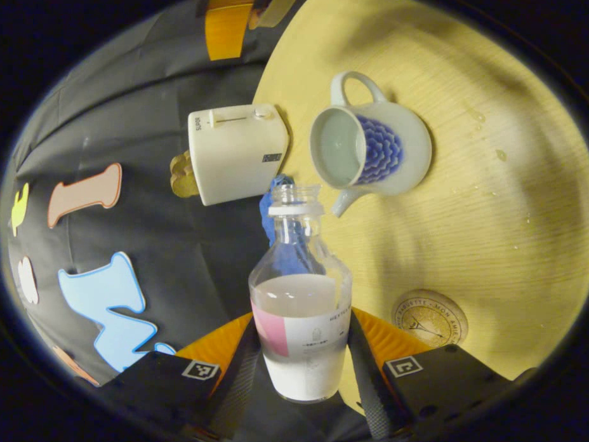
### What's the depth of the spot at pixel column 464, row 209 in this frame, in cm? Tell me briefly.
The distance from the camera to the spot at pixel column 464, row 209 is 11.7 cm.

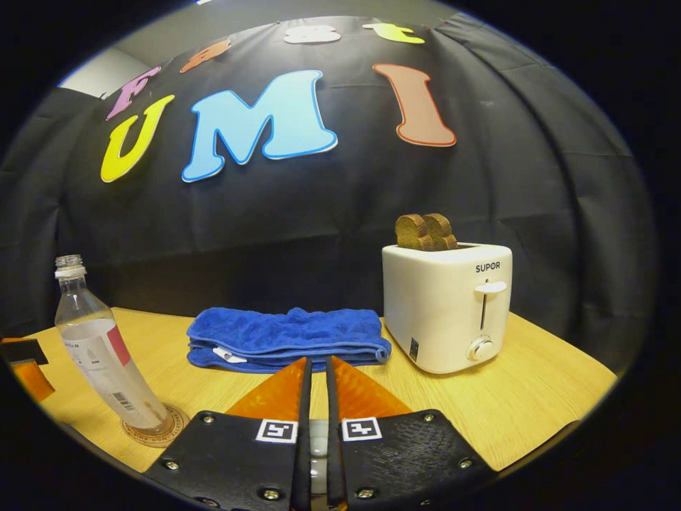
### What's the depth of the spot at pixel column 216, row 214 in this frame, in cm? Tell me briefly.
The distance from the camera to the spot at pixel column 216, row 214 is 41.3 cm.

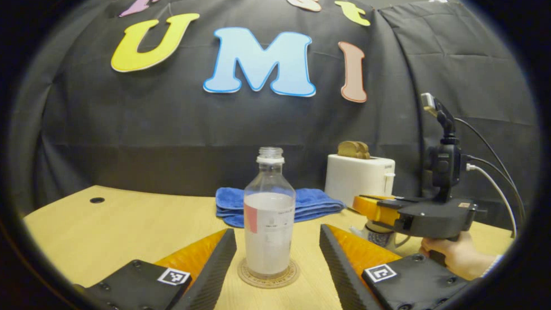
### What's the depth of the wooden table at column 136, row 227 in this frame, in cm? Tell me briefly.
The distance from the camera to the wooden table at column 136, row 227 is 30.7 cm.

